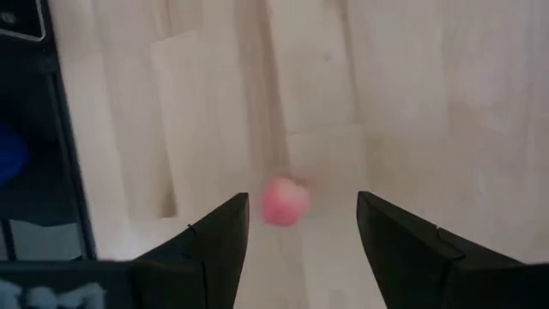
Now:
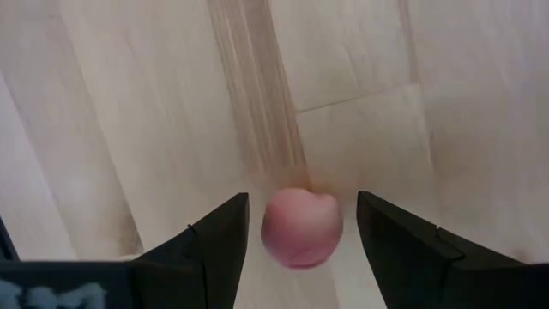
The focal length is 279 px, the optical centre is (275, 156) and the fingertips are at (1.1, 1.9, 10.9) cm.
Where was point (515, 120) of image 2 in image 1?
[414, 148]
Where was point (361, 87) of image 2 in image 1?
[327, 122]
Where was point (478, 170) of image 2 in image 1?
[394, 176]
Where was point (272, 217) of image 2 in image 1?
[267, 195]
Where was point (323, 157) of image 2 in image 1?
[301, 162]
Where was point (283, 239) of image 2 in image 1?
[273, 208]
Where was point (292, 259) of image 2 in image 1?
[277, 221]
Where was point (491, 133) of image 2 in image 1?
[402, 154]
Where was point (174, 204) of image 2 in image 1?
[204, 186]
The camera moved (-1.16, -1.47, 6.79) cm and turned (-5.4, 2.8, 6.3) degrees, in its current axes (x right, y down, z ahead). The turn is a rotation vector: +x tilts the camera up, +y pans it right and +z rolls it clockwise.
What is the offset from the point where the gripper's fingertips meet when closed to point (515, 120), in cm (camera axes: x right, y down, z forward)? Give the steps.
Match in image 1: (414, 148)
Lens distortion: small
With the camera's turn undone = (414, 148) rotated by (5.4, -2.8, -6.3) degrees = (396, 108)
Shift in x = 396 - 515 = -119 px
Pixels from centre = 396 - 275 = 121 px
Depth = (focal length · move right - pixels from centre · move ahead) / shift = (279 · (-1.16) - 121 · 6.79) / (-119) = (-323.64 - 821.59) / (-119) = -1145.23 / (-119) = 9.6 cm
Right of the camera = (x - centre x) · depth / focal length = (515 - 275) · 9.6 / 279 = 8.3 cm
Down from the camera = (y - centre y) · depth / focal length = (120 - 156) · 9.6 / 279 = -1.2 cm
From the fingertips = (right, down, depth) - fingertips = (8.3, -1.2, 9.6) - (1.1, 1.9, 10.9) = (7.2, -3.1, -1.3) cm
If I closed now, would that point be between the fingertips? no
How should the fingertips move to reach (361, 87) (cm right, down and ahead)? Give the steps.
Match in image 1: (327, 122)
Lens distortion: small
With the camera's turn undone = (327, 122) rotated by (5.4, -2.8, -6.3) degrees = (308, 90)
Shift in x = 308 - 361 = -53 px
Pixels from centre = 308 - 275 = 33 px
Depth = (focal length · move right - pixels from centre · move ahead) / shift = (279 · (-1.16) - 33 · 6.79) / (-53) = (-323.64 - 224.07) / (-53) = -547.71 / (-53) = 10.3 cm
Right of the camera = (x - centre x) · depth / focal length = (361 - 275) · 10.3 / 279 = 3.2 cm
Down from the camera = (y - centre y) · depth / focal length = (87 - 156) · 10.3 / 279 = -2.5 cm
From the fingertips = (right, down, depth) - fingertips = (3.2, -2.5, 10.3) - (1.1, 1.9, 10.9) = (2.1, -4.4, -0.6) cm
If I closed now, would that point be between the fingertips? no
